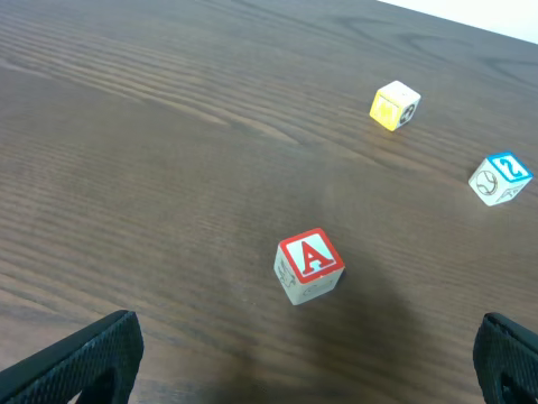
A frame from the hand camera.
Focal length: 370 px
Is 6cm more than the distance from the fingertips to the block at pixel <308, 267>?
Nope
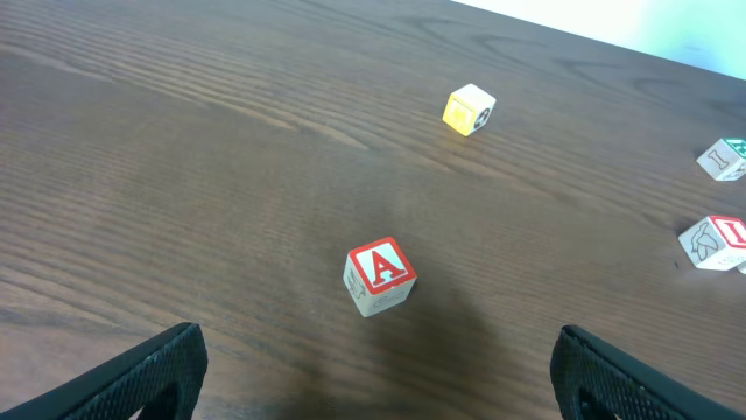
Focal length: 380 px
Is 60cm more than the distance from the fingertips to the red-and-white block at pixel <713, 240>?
Yep
